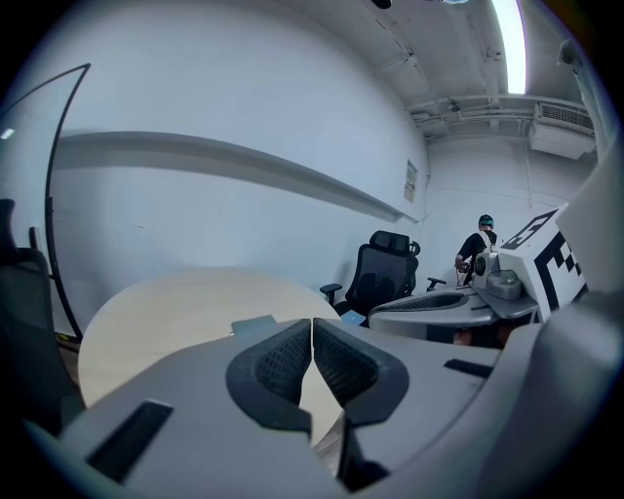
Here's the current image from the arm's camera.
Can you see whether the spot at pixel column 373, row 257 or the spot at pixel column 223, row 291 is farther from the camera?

spot at pixel column 373, row 257

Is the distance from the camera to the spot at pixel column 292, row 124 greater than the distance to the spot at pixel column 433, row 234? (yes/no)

No

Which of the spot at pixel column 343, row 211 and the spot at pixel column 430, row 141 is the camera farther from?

spot at pixel column 430, row 141

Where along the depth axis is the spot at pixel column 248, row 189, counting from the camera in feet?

3.2

